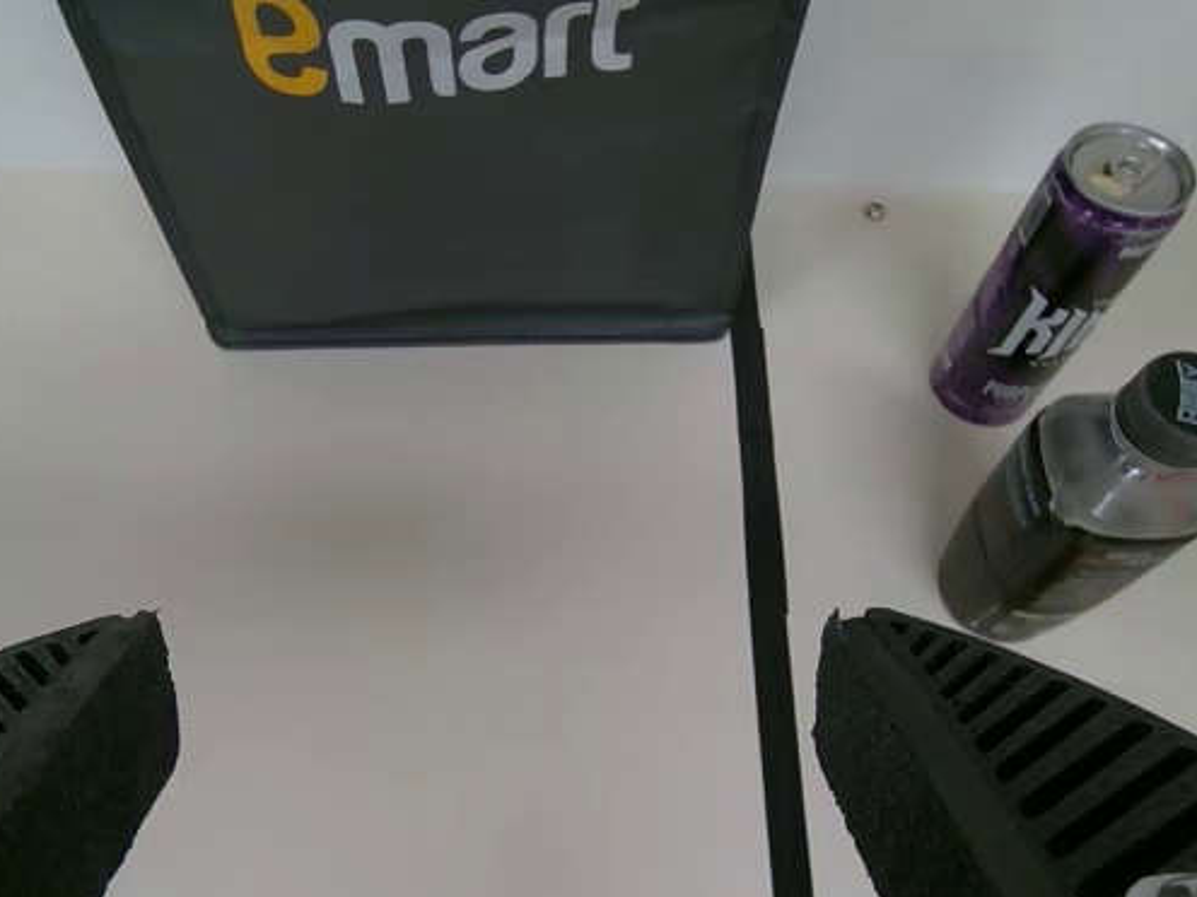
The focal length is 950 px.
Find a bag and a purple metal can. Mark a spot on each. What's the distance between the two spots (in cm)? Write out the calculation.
Bag: at (365, 169), depth ≈ 40.3 cm
Purple metal can: at (1106, 203), depth ≈ 38.8 cm
Difference in the image plane ≈ 30.9 cm
Depth difference = 40.3 - 38.8 = 1.5 cm
Distance = √(difference in the image plane² + depth difference²) = √(30.9² + 1.5²) = 30.9 cm
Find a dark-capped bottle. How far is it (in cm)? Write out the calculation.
Location: (1101, 488)
Opposite edges: (1041, 414), (1145, 571)
Size in pixels = √((1145 - 1041)² + (571 - 414)²) = 188 px
Actual size ≈ 7.6 cm
Depth = focal length × actual size / size in pixels = 950 × 7.6 / 188 = 38.4 cm
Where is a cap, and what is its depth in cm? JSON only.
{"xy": [1186, 408], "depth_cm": 32.8}
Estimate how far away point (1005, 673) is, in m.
0.094
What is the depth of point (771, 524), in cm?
49.2
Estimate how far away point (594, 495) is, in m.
0.497
